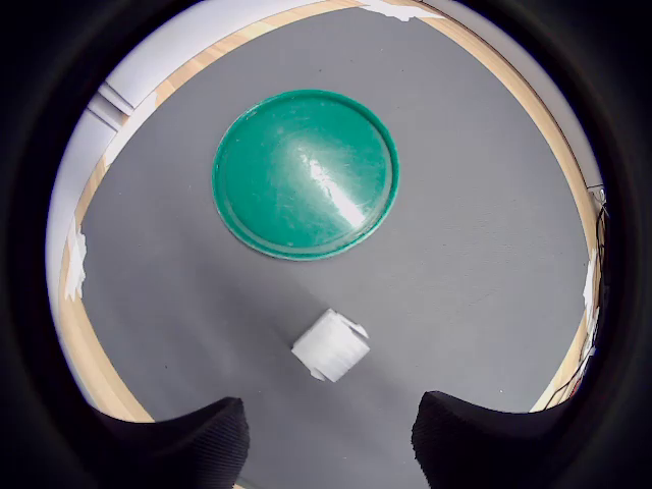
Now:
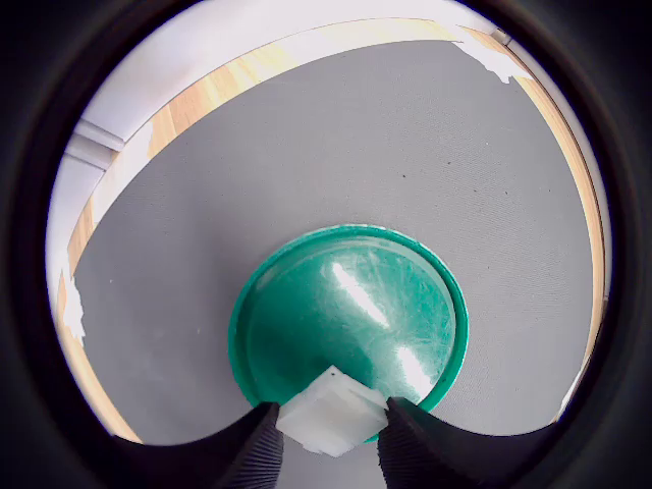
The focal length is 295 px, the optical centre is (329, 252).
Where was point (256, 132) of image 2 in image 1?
[228, 74]
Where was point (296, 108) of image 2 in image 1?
[252, 58]
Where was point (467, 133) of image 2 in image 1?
[366, 49]
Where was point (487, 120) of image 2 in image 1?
[385, 41]
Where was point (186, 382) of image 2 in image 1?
[173, 246]
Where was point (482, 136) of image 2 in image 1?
[380, 49]
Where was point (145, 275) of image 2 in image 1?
[150, 172]
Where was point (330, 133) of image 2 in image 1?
[273, 64]
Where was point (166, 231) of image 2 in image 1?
[169, 138]
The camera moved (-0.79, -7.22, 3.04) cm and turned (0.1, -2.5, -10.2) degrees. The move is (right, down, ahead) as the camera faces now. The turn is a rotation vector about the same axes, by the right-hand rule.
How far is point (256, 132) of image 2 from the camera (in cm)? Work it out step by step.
Same point in image 1: (228, 74)
Lens distortion: too large to triangulate
Depth ≈ 10.0 cm
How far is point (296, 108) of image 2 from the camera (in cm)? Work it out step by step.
Same point in image 1: (252, 58)
Lens distortion: too large to triangulate
Depth ≈ 10.1 cm
